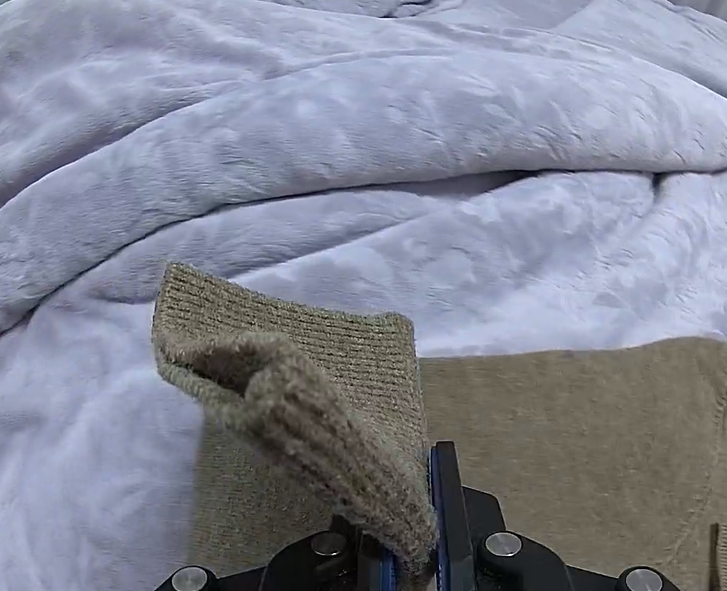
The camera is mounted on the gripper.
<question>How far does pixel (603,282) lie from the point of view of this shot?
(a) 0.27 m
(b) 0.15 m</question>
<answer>(a)</answer>
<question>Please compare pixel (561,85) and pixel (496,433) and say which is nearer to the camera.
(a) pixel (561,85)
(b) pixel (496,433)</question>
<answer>(b)</answer>
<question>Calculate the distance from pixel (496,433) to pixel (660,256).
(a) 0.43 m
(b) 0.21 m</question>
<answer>(b)</answer>
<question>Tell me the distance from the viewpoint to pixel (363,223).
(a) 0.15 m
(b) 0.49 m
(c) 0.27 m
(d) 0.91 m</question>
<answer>(c)</answer>
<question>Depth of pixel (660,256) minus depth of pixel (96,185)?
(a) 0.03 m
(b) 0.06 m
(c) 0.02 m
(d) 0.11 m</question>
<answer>(b)</answer>
